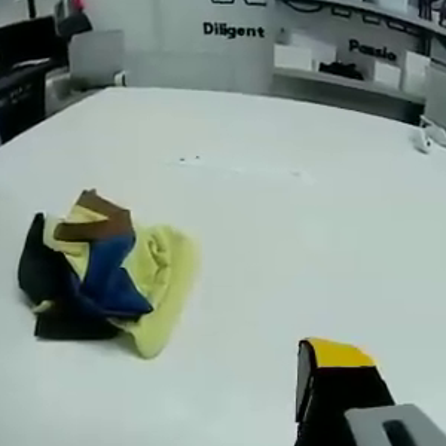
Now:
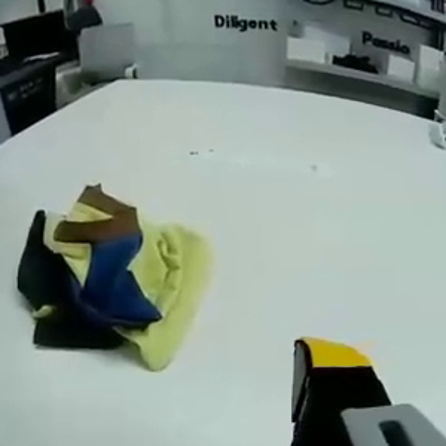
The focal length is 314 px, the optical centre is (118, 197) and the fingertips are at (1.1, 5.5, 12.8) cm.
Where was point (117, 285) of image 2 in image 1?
[112, 280]
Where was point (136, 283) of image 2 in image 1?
[129, 278]
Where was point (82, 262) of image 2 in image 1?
[81, 259]
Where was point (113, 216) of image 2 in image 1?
[109, 217]
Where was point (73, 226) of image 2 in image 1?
[72, 227]
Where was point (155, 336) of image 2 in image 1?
[147, 327]
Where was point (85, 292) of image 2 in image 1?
[84, 286]
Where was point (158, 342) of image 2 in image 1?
[150, 332]
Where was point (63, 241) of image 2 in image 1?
[62, 240]
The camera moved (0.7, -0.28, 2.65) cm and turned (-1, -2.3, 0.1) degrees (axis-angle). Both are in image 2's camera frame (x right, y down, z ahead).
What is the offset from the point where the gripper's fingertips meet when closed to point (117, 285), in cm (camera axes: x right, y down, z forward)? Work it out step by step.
In image 1: (112, 280)
Lens distortion: small
With the camera's turn undone = (112, 280) rotated by (1, 2.3, -0.1) degrees = (125, 274)
Parallax in y = 274 - 285 = -11 px
Pixels from centre = 274 - 197 = 77 px
Depth = (focal length · move down - pixels from centre · move ahead) / parallax = (314 · (-0.28) - 77 · 2.65) / (-11) = (-87.92 - 204.05) / (-11) = -291.97 / (-11) = 26.5 cm
Right of the camera ≈ -0.1 cm
Down from the camera ≈ 7.6 cm
From the fingertips = (right, down, depth) - fingertips = (-0.1, 7.6, 26.5) - (1.1, 5.5, 12.8) = (-1.2, 2.1, 13.7) cm
Is that point where the fingertips would close? no
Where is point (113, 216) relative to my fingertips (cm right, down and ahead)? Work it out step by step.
In image 1: (109, 217)
Lens distortion: small
With the camera's turn undone = (109, 217) rotated by (1, 2.3, -0.1) degrees = (122, 212)
Parallax in x = 122 - 113 = 9 px, too small to triangulate
Estimated depth ≈ 27.2 cm
Right of the camera = (x - centre x) · depth / focal length = (113 - 118) · 27.2 / 314 = -0.4 cm
Down from the camera = (y - centre y) · depth / focal length = (216 - 197) · 27.2 / 314 = 1.6 cm
From the fingertips = (right, down, depth) - fingertips = (-0.4, 1.6, 27.2) - (1.1, 5.5, 12.8) = (-1.5, -3.9, 14.4) cm
Is that point where the fingertips would close? no
